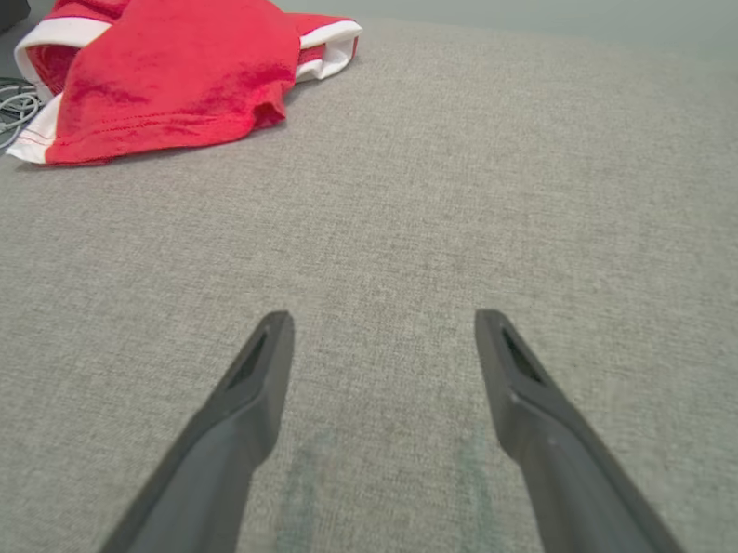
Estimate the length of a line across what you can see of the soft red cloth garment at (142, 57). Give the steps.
Real span ≈ 20.9 cm
Edges: (25, 77), (355, 23)
Span in the image = √((355 − 25)² + (77 − 23)²) = 334 px
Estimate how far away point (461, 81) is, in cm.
28.8
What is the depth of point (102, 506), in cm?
12.9
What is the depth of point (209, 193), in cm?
21.0
